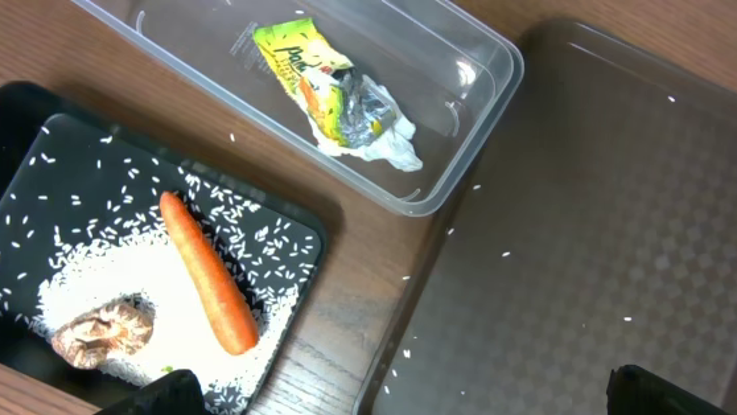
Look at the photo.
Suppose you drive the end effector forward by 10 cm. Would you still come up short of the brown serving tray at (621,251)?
yep
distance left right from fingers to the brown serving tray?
18.4 cm right
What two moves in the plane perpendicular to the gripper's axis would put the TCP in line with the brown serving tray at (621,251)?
18.4 cm right, 9.8 cm down
